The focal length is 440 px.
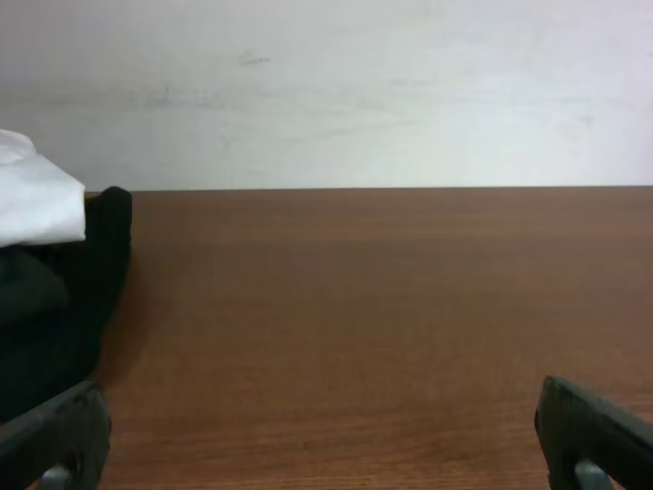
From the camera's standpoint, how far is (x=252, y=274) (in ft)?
1.458

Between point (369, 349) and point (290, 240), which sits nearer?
point (369, 349)

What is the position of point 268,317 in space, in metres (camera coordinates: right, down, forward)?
(-0.050, 0.064, 0.386)

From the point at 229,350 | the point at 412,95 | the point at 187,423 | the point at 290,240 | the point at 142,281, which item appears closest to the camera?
the point at 187,423

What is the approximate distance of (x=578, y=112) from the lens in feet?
1.929

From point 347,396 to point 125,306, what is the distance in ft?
0.723

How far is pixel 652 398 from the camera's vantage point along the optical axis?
12.25 inches

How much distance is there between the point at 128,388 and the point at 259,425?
10.3 cm

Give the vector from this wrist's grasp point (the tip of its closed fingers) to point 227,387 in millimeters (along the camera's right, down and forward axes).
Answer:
(-71, 69, 224)

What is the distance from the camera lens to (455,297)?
412 millimetres

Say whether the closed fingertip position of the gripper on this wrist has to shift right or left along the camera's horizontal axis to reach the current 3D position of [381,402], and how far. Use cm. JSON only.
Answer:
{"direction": "right", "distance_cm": 3.9}

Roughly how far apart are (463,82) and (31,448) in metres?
0.590

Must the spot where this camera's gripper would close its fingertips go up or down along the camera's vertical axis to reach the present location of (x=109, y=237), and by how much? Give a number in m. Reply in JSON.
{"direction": "up", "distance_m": 0.041}

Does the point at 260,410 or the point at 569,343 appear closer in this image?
the point at 260,410

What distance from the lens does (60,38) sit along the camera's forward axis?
513mm

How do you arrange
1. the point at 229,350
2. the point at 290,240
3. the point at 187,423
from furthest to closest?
1. the point at 290,240
2. the point at 229,350
3. the point at 187,423

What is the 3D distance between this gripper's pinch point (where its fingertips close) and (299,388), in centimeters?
23.4

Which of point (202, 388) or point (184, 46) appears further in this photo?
point (184, 46)

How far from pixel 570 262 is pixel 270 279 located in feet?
1.038

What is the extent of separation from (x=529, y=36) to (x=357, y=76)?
8.53 inches

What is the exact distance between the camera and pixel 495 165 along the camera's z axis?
2.040 feet

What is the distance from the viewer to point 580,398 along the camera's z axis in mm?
81

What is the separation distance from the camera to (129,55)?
0.525m

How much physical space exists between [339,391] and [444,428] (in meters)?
0.075

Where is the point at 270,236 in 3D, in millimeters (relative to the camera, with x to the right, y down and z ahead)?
(-65, -10, 511)

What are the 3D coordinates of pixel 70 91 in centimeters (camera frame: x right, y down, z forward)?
(-31.7, -18.9, 54.2)

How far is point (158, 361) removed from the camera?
34.0 centimetres
